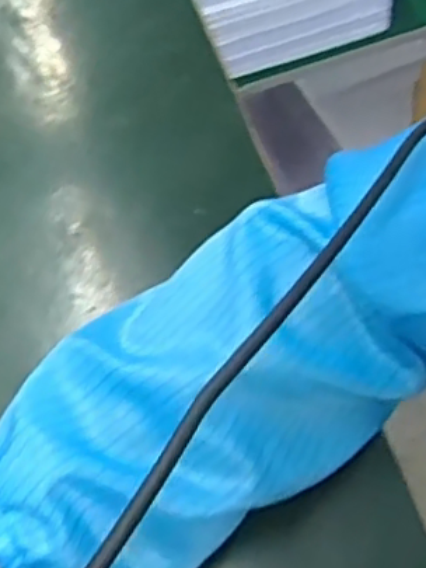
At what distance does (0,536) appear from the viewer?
315mm

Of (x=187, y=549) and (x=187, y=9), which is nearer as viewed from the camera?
(x=187, y=549)

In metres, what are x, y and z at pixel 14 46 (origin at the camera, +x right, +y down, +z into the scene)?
(-0.132, -0.156, 0.507)

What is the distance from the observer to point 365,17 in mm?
770

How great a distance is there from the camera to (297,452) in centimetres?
34.1

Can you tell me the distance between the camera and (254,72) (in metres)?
0.765

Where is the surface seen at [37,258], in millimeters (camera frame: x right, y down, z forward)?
(-97, -15, 443)

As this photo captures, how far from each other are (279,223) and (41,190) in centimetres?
17.9

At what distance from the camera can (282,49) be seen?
757 mm

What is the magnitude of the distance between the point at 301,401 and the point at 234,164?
6.73 inches

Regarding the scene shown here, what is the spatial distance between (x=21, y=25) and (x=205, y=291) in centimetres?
27.5

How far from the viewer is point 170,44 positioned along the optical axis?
497 mm

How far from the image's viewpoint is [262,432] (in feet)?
1.098

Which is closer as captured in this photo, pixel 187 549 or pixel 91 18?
pixel 187 549

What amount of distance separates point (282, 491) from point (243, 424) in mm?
31

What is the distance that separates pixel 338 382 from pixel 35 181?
22.5 centimetres

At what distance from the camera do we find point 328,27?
2.483 feet

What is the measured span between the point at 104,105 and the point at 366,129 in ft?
2.194

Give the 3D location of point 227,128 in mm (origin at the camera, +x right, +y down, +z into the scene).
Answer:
(9, -95, 474)

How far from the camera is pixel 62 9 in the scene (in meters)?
0.519
